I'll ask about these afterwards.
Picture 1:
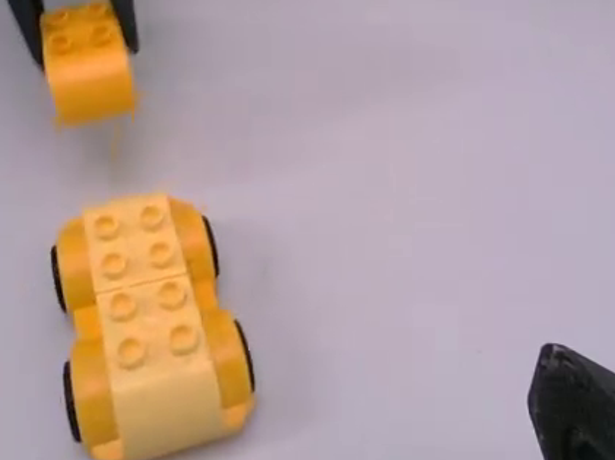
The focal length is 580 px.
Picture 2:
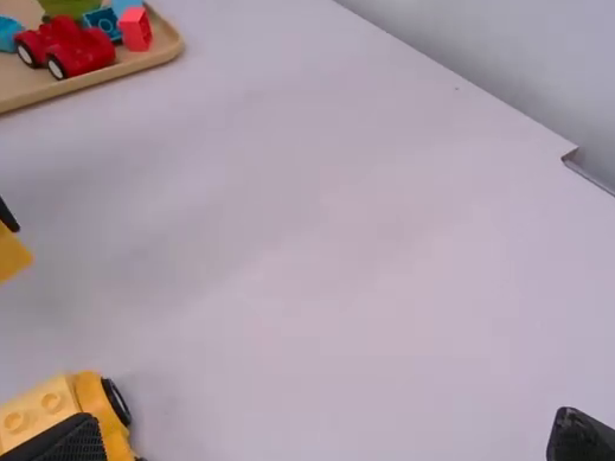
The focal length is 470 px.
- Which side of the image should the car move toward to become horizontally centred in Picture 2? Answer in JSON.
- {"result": "right"}
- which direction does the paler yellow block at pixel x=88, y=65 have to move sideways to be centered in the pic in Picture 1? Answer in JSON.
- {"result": "right"}
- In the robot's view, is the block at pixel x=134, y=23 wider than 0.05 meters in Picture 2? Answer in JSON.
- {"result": false}
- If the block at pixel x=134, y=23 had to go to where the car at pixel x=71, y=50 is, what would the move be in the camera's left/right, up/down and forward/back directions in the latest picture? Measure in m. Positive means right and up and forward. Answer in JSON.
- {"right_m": -0.051, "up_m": -0.037, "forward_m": -0.021}
